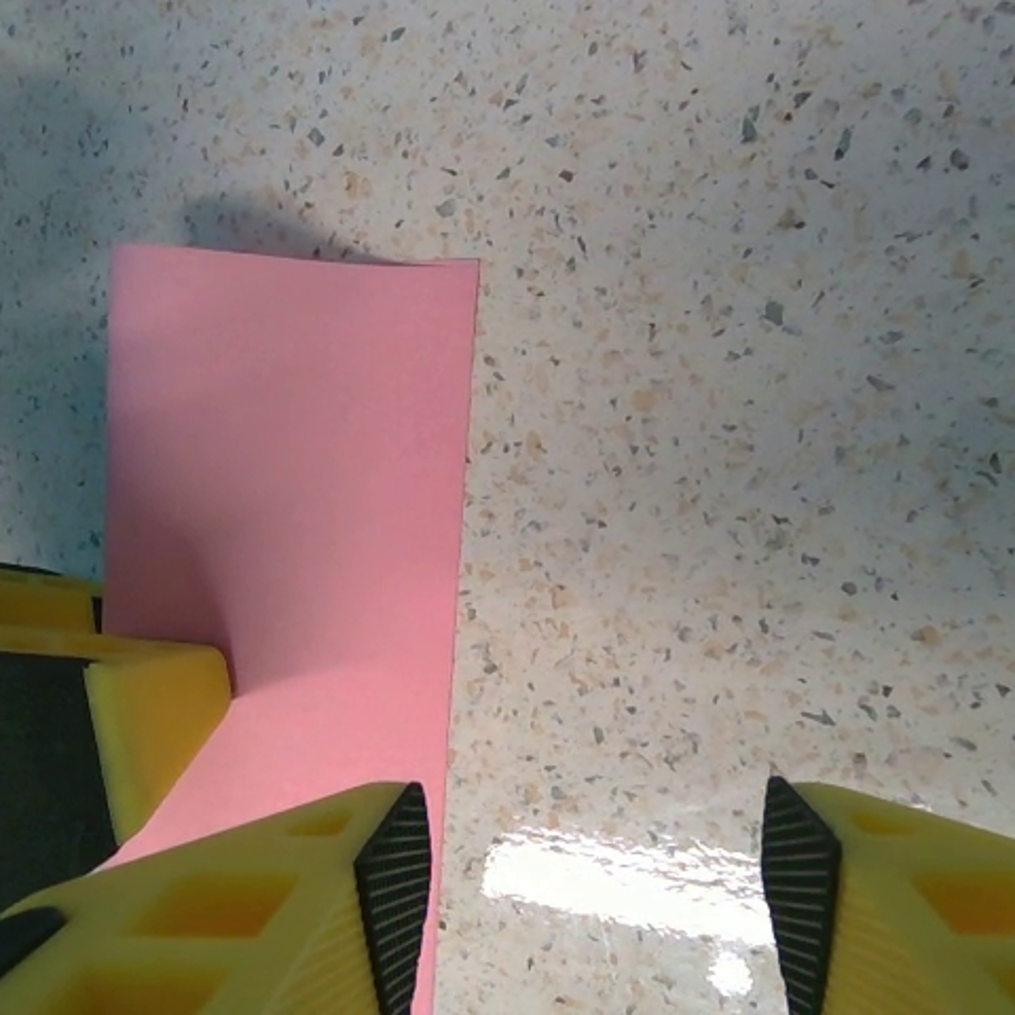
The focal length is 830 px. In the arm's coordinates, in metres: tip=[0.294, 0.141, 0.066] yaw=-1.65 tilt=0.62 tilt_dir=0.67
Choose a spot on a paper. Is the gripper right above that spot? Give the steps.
Paper: pixel (297, 487)
Going straight down, the gripper lands at: (741, 704)
Offset right in the image ≈ -0.095 m
Offset up in the image ≈ 0.040 m
Image right, in the arm's axes = (cos(yaw), sin(yaw)) = (cos(-1.65), sin(-1.65)) = (-0.079, -0.997)
Image up, in the arm's axes = (-sin(yaw), cos(yaw)) = (0.997, -0.079)
Move = offset right * image right + offset up * image up = -0.095 * (-0.079, -0.997) + 0.040 * (0.997, -0.079) = (0.047, 0.092) m
Target = tip + move = (0.294, 0.141) + (0.047, 0.092) = (0.341, 0.233) m
Length of the move = sqrt(0.047^2 + 0.092^2) = 0.103 m
Lined up (within 0.02 m)? 0.103 >= 0.02, so no
